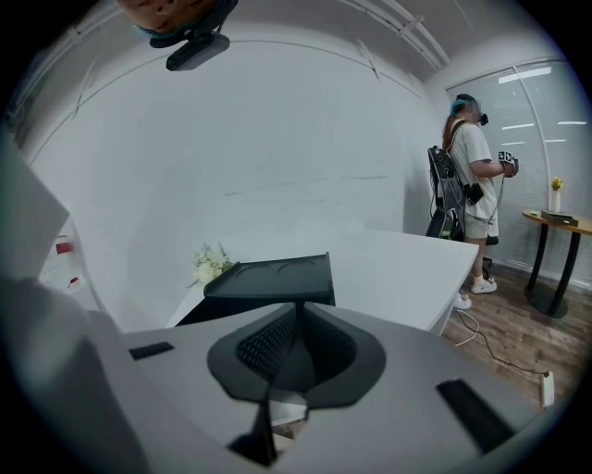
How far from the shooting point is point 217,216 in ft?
1.779

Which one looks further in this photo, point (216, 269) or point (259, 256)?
point (259, 256)

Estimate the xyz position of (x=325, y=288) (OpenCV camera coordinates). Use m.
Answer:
(0.041, 0.076, 0.193)

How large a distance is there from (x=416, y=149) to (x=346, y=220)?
106.6cm

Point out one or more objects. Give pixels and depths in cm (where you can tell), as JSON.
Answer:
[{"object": "box", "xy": [273, 276], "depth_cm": 26.2}, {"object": "person", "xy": [470, 185]}]

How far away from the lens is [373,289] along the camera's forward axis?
0.908 feet

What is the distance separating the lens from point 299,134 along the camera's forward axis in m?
0.595

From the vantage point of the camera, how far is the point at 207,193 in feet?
1.687

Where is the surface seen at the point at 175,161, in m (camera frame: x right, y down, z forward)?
(-0.519, -0.317, 0.443)

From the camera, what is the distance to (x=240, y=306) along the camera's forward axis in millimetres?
213

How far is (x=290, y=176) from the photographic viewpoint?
0.614 m

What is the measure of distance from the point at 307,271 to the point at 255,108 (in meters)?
0.746

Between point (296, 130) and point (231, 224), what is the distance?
21.19 inches

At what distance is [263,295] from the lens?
0.205m

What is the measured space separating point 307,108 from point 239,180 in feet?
1.727

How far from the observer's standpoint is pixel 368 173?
0.750m

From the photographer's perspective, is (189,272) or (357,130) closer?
(189,272)
